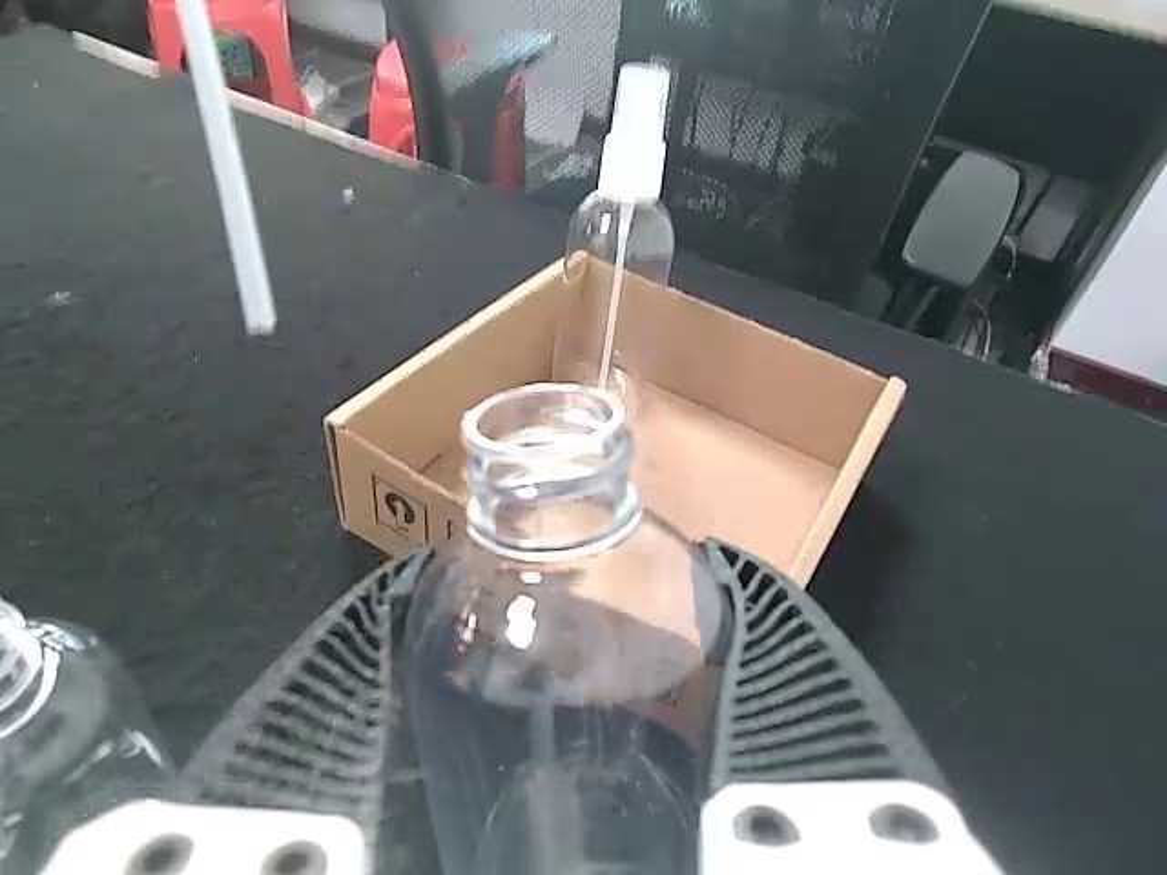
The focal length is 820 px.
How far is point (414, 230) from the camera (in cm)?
47.4
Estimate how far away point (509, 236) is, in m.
0.479
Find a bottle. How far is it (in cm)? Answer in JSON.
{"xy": [566, 627], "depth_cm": 9.9}
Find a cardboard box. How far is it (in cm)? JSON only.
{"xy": [759, 432], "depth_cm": 36.6}
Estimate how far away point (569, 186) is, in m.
0.720
